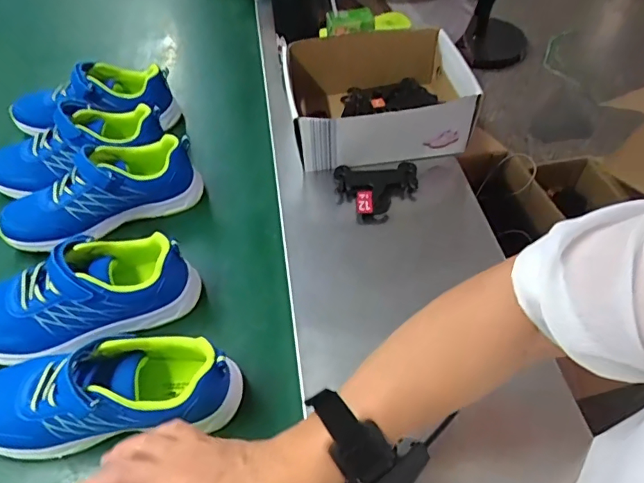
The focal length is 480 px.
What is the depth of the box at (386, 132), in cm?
68.2
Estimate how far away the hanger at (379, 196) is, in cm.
60.5
